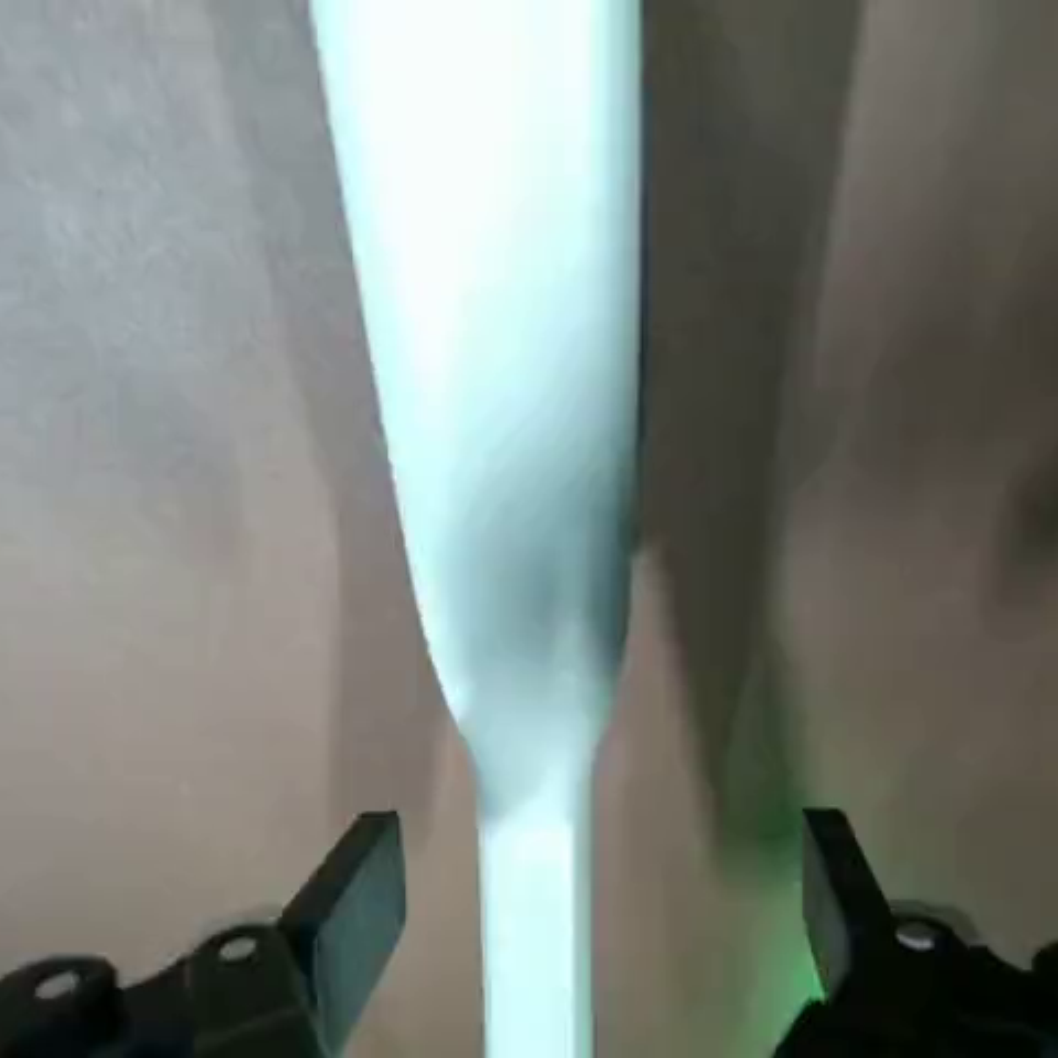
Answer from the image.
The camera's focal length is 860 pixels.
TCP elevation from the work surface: 7.3 centimetres
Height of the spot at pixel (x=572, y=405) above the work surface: 5.0 centimetres
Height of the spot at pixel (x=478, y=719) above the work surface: 5.9 centimetres
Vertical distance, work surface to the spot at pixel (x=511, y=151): 4.9 centimetres
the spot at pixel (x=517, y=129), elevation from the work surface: 4.9 centimetres
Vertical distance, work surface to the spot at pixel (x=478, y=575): 5.6 centimetres
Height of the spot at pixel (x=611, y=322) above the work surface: 4.4 centimetres
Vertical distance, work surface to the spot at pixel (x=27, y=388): 0.0 centimetres
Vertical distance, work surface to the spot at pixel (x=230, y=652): 0.0 centimetres
